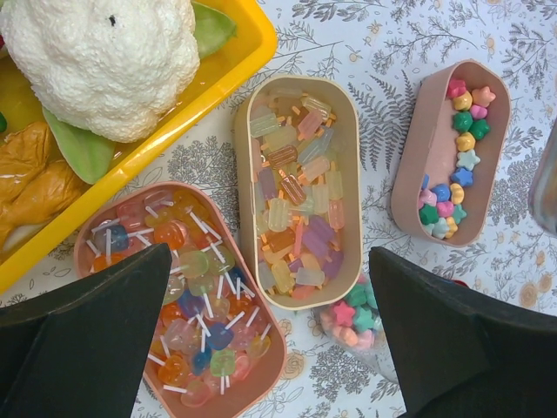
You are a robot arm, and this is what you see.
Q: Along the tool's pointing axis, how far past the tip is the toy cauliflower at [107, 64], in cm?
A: Looks like 9.6 centimeters.
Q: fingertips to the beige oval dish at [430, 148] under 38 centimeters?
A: yes
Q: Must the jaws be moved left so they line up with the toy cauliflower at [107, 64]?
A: yes
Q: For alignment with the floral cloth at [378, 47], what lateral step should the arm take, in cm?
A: 11.0 centimeters right.
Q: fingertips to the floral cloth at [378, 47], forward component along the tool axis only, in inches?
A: Roughly 10.8 inches ahead of the tips.
